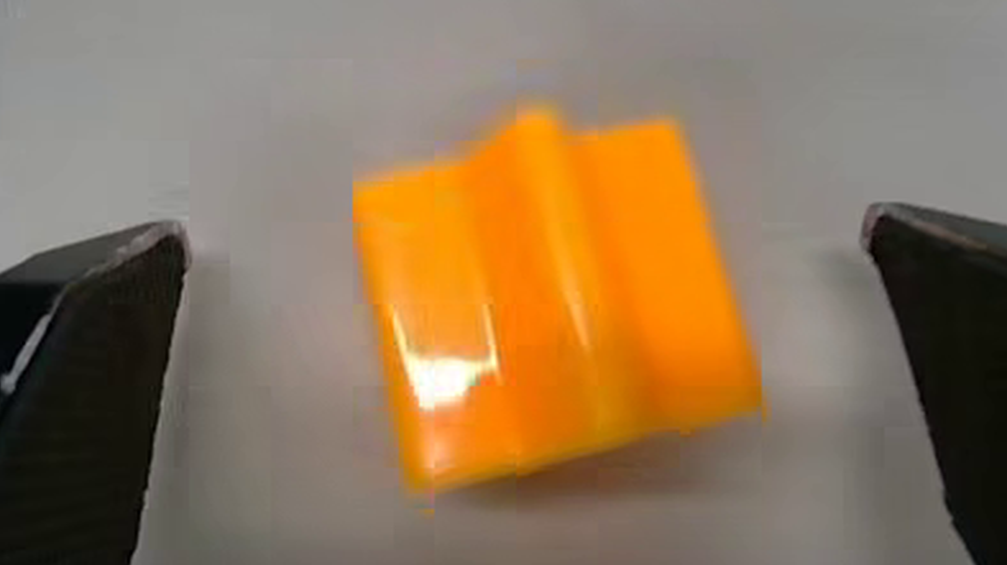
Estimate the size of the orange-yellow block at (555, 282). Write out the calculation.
Physical size ≈ 3.1 cm
Edges: (378, 327), (715, 242)
Size in pixels = √((715 - 378)² + (327 - 242)²) = 348 px
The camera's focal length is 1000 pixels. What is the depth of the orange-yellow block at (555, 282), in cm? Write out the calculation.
Depth = focal length · physical size / size in pixels = 1000 · 3.1 / 348 = 8.9 cm
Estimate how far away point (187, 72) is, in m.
0.116
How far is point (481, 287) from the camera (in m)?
0.090
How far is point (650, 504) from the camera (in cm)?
9.8
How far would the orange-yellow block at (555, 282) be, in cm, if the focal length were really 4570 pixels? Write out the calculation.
Depth = focal length · physical size / size in pixels = 4570 · 3.1 / 348 = 40.7 cm
